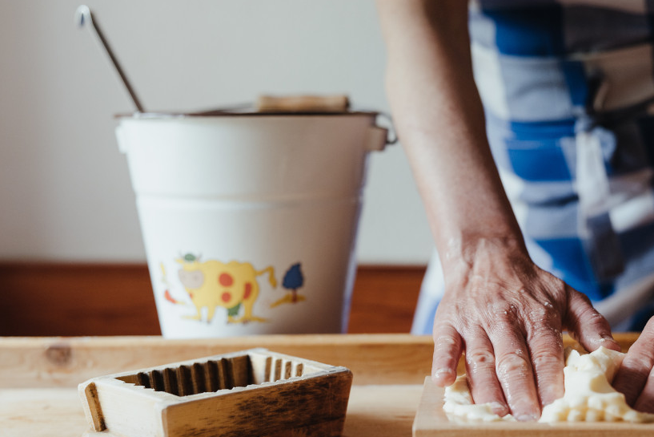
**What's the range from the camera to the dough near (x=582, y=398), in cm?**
About 80.2 cm

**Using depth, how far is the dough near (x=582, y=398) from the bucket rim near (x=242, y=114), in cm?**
About 50.6 cm

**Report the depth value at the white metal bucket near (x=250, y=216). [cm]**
About 116.5 cm

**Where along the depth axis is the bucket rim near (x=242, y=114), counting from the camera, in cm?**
About 111.4 cm

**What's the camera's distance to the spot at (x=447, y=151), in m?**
About 1.079 m

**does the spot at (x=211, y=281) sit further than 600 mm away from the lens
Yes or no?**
Yes

